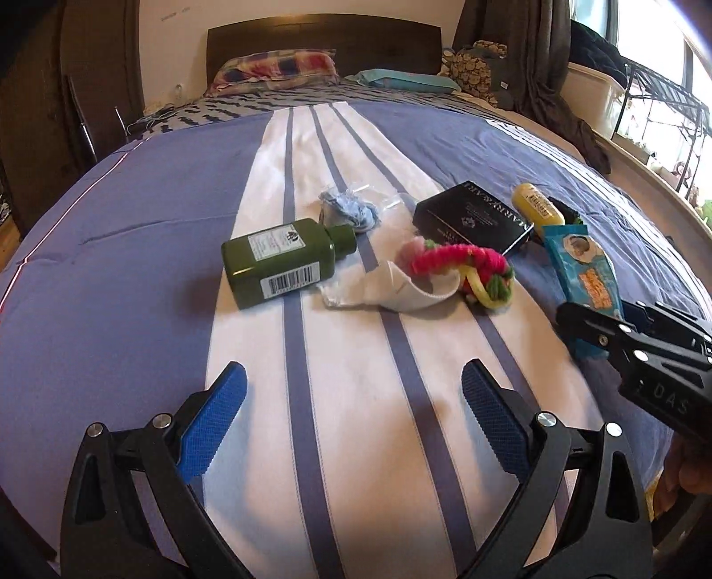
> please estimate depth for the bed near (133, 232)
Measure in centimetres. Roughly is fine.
20 cm
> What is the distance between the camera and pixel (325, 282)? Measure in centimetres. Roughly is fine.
16 cm
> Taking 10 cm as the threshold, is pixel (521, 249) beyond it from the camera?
Yep
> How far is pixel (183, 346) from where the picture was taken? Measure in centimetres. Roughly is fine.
13 cm
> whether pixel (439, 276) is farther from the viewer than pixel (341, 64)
Nope
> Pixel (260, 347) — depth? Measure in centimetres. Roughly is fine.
13 cm
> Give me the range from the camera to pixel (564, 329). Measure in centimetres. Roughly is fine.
12 cm
